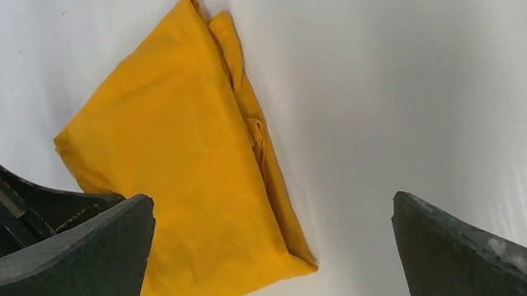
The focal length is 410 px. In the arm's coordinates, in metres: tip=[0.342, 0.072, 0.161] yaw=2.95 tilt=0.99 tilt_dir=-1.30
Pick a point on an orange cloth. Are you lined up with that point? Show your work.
Orange cloth: pixel (165, 139)
Going straight down, the gripper lands at: (396, 175)
Error right in the picture ≈ -0.194 m
Error up in the picture ≈ 0.023 m
Picture right, in the arm's axes = (cos(yaw), sin(yaw)) = (cos(2.95), sin(2.95)) = (-0.982, 0.190)
Picture up, in the arm's axes = (-sin(yaw), cos(yaw)) = (-0.190, -0.982)
Move = error right × picture right + error up × picture up = -0.194 × (-0.982, 0.190) + 0.023 × (-0.190, -0.982) = (0.186, -0.059) m
New position = tip + move = (0.342, 0.072) + (0.186, -0.059) = (0.528, 0.013) m
Distance to move = √(0.186² + (-0.059)²) = 0.195 m
Lined up (within 0.02 m)? 0.195 ≥ 0.02, so no
